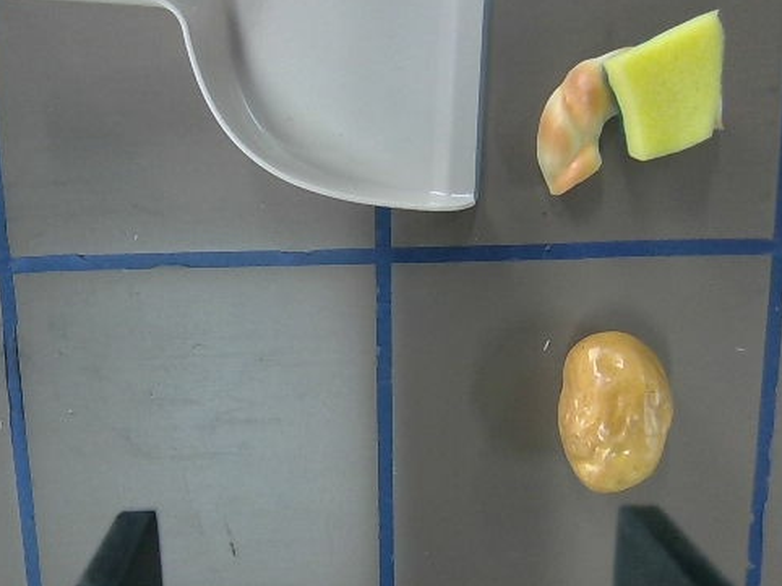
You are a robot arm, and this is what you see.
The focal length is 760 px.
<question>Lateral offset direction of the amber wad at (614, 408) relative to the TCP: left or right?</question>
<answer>right</answer>
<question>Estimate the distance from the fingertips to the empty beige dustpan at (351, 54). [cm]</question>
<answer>35.1 cm</answer>
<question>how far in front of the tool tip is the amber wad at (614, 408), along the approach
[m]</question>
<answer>0.272 m</answer>
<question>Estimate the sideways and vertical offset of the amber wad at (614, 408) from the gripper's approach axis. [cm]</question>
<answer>right by 14.4 cm, then down by 6.3 cm</answer>
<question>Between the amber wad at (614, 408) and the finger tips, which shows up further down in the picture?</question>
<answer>the finger tips</answer>
